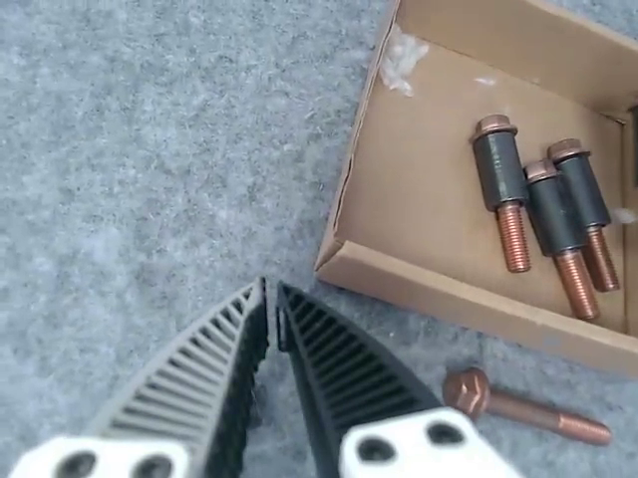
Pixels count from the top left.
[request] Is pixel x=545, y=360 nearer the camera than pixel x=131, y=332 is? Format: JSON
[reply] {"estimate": false}
